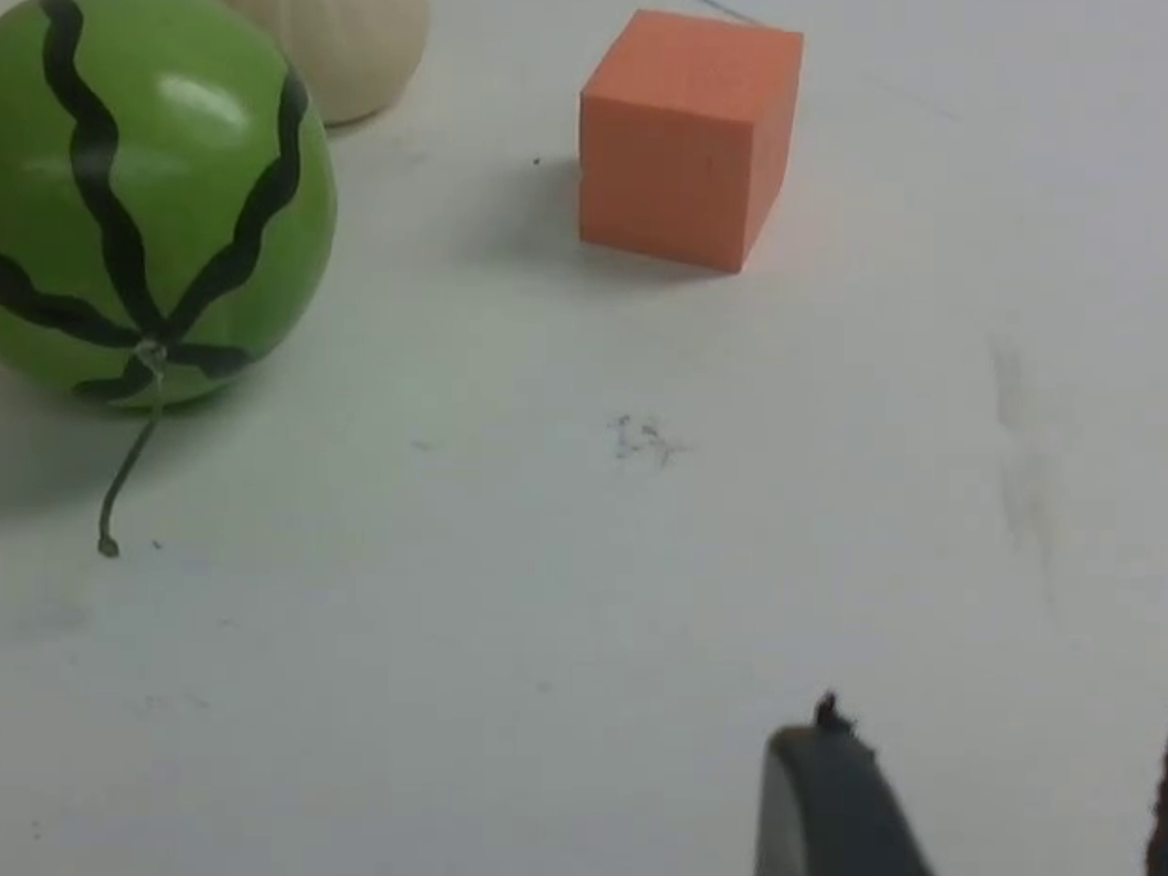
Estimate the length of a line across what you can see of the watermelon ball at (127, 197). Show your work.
Real size ≈ 7.1 cm
Edge pixels: (11, 10), (239, 375)
Size in pixels = √((239 - 11)² + (375 - 10)²) = 430 px
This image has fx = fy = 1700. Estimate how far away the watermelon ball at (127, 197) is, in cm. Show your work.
Depth = focal length × real size / size in pixels = 1700 × 7.1 / 430 = 28.1 cm
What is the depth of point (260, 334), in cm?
29.7
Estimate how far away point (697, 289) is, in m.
0.33
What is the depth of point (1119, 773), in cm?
23.8
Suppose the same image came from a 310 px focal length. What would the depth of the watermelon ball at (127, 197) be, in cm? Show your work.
Depth = focal length × real size / size in pixels = 310 × 7.1 / 430 = 5.1 cm
